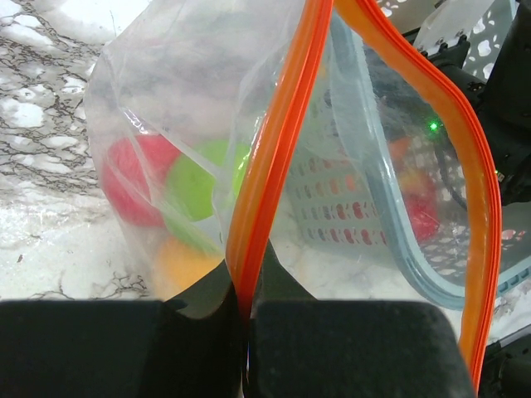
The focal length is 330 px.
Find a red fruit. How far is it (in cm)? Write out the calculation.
Position in the image: (124, 184)
Edge pixels: (127, 222), (146, 135)
Apparent span = sqrt((146 - 127)**2 + (222 - 135)**2) = 89 px
True span ~ 8.4 cm
Depth = focal length * true span / apparent span = 330 * 8.4 / 89 = 31.1 cm
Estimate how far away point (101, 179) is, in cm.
28.5
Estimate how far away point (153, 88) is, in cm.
32.2
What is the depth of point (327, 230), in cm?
32.1
